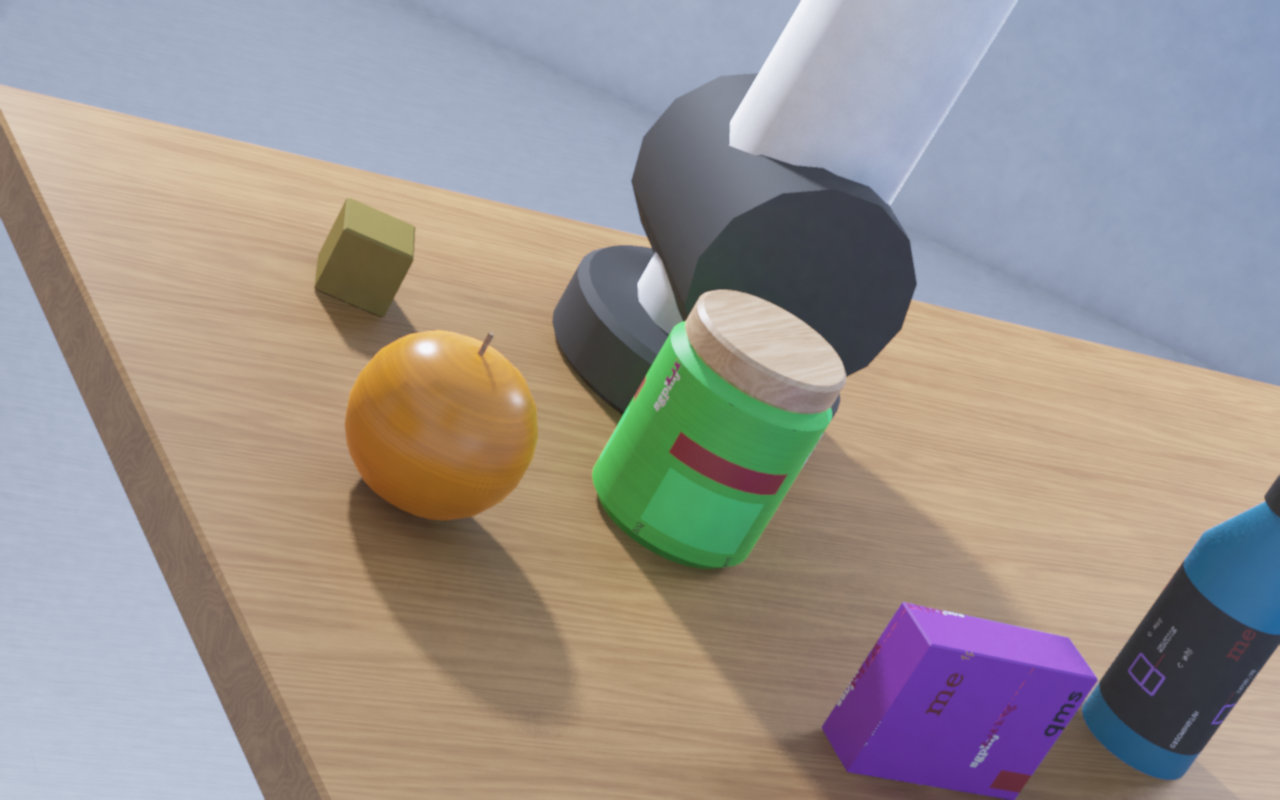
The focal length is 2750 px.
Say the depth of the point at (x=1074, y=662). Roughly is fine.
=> 44 in
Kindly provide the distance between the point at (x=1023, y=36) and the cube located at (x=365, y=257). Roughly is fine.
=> 127 in
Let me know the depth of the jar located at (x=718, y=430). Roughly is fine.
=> 45 in
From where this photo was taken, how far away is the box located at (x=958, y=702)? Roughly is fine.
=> 43 in
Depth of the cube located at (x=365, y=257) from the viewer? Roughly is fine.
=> 48 in
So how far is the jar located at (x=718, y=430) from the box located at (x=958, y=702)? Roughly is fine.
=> 6 in
